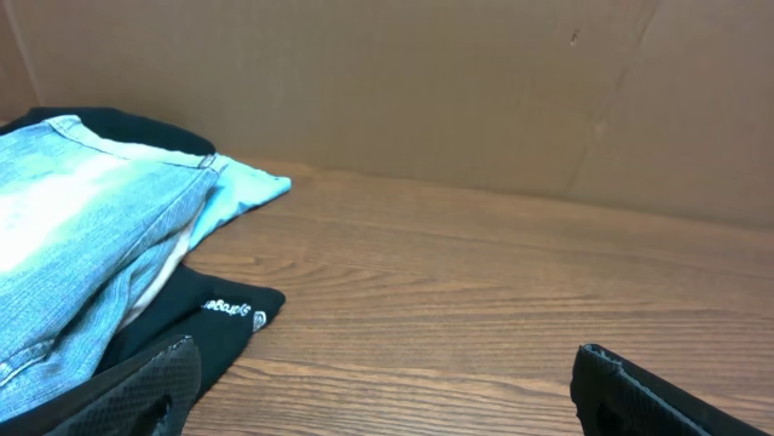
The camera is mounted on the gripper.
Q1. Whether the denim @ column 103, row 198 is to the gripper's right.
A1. No.

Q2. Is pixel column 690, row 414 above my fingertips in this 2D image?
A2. No.

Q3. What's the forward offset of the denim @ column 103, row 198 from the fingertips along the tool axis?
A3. 24.1 cm.

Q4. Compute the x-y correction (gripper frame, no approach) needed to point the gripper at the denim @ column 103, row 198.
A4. Left 24.8 cm, down 6.1 cm.

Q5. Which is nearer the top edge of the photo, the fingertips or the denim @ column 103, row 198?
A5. The denim @ column 103, row 198.

